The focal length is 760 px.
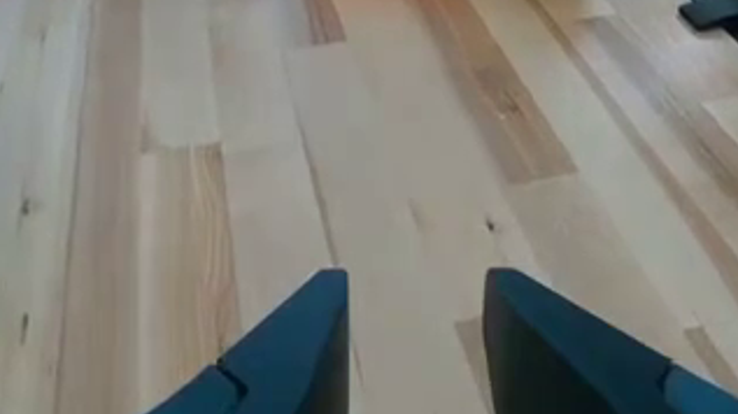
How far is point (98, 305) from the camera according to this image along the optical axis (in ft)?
1.093

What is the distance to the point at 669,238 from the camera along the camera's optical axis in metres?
0.351

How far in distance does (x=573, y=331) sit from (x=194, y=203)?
1.031 ft

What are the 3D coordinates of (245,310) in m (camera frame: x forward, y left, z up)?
(0.329, 0.054, -0.045)

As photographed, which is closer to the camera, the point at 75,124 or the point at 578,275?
the point at 578,275

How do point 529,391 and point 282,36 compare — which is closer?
point 529,391

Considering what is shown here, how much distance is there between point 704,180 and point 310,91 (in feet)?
0.715

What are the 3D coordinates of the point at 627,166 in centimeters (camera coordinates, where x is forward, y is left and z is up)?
(38.6, -13.1, 2.1)

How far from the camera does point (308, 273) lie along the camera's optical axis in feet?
1.124

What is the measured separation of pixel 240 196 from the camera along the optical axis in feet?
1.246

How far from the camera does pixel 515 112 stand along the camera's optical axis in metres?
0.421

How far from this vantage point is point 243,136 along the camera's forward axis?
1.362 feet

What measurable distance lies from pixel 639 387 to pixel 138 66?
44.4 centimetres

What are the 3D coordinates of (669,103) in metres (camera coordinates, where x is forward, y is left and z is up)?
(0.423, -0.168, 0.058)

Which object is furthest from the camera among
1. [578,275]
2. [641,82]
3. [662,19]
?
[662,19]

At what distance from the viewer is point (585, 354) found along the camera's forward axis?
78 mm

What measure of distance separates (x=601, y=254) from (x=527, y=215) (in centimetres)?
3.9

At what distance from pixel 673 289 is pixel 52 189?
1.003ft

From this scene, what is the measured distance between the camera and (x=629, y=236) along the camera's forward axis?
13.89 inches

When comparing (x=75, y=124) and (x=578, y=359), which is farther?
(x=75, y=124)

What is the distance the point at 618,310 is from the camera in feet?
1.058

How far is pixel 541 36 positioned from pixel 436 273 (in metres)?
0.210

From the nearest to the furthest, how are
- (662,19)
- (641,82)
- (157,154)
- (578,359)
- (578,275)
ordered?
(578,359), (578,275), (157,154), (641,82), (662,19)
